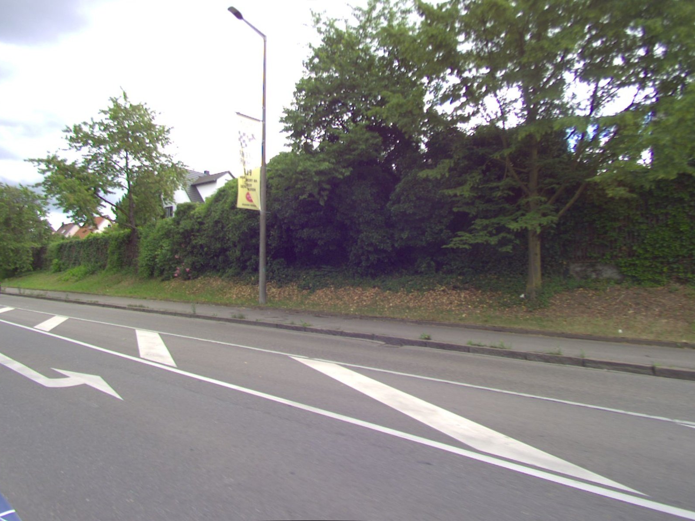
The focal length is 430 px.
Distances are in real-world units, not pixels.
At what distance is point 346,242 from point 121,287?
16491mm

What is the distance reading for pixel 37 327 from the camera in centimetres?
1081

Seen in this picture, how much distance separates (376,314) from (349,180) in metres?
4.88

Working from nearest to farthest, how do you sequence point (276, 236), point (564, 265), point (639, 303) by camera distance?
point (639, 303), point (564, 265), point (276, 236)

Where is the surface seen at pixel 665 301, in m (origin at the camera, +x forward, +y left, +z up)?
(11.51, -7.93, -1.00)

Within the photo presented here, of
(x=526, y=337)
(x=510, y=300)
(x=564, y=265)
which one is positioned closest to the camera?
(x=526, y=337)

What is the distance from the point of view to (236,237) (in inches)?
772

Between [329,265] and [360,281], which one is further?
[329,265]

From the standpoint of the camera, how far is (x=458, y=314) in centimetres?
1308

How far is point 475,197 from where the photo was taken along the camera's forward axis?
13.7 meters

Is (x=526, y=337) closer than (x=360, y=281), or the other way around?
(x=526, y=337)

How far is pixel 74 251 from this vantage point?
38027 millimetres

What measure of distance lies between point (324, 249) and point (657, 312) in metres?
11.0

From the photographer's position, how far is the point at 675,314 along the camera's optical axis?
35.7ft

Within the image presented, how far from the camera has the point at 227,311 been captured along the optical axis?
16.0m

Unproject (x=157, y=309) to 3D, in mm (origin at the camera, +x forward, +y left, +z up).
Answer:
(17078, 7746, -1943)

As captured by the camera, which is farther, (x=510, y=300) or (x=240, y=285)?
(x=240, y=285)

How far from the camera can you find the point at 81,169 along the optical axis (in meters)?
25.8

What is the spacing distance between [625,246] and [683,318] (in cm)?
310

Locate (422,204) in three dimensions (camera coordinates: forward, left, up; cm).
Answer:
(1441, -243, 178)

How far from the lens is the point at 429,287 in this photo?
15354 mm

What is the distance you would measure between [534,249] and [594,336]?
4827 millimetres

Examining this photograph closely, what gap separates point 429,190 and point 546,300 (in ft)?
15.1
